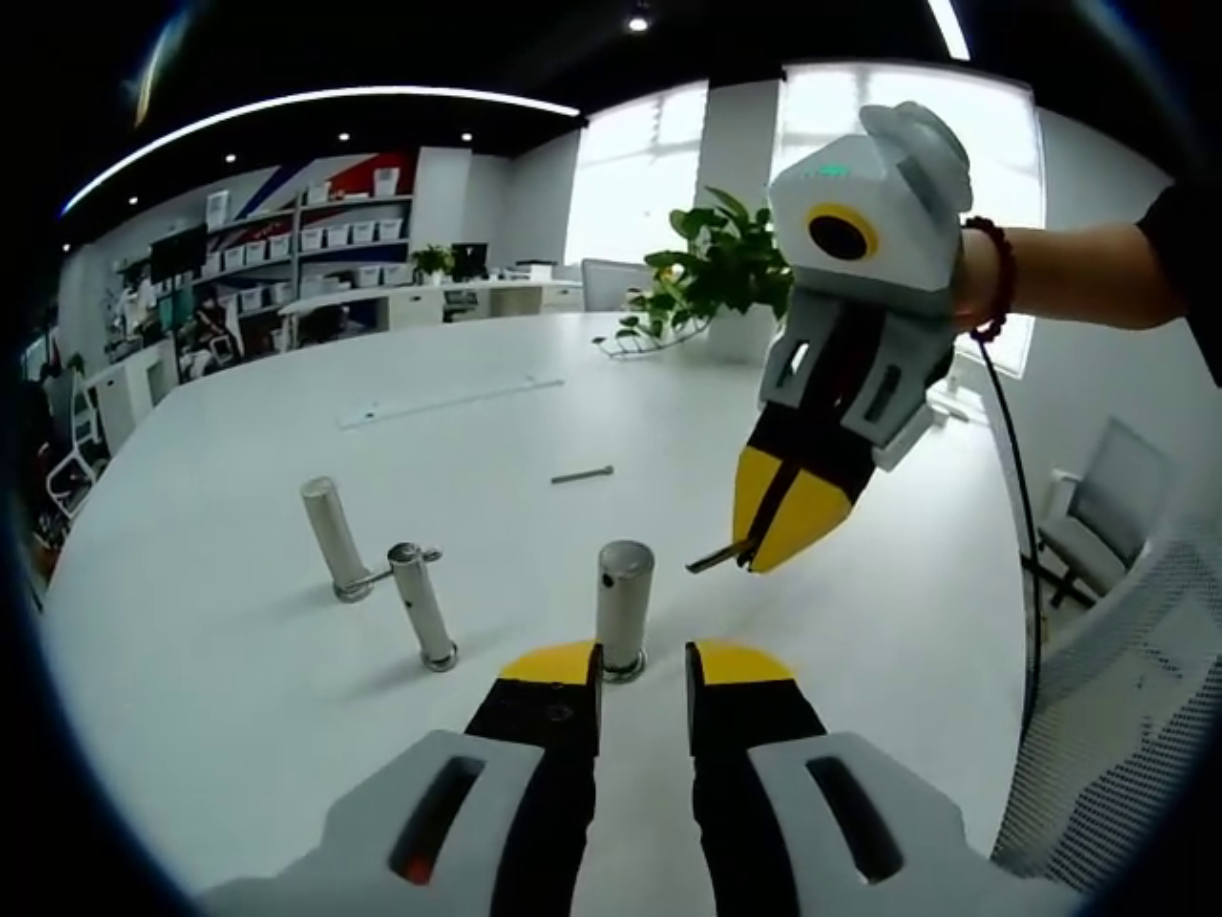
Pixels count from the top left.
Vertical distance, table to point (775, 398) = 4.5 in
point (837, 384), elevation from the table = 4.9 in
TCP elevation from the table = 2.1 in
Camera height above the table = 6.2 in
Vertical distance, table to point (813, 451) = 4.0 in
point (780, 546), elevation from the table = 2.7 in
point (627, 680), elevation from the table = 0.0 in
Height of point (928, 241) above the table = 7.6 in
